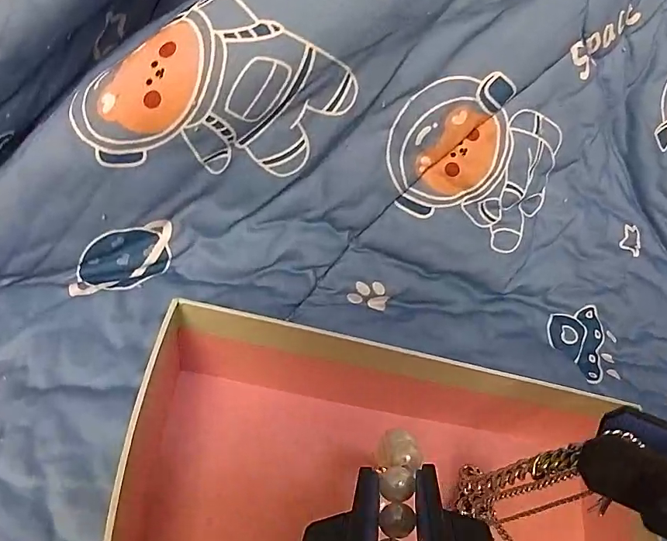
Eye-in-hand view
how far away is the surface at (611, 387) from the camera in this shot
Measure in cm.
It's about 23.9 cm away.
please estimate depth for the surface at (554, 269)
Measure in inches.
Around 10.6 in.
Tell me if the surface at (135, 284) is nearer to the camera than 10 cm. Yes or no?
no
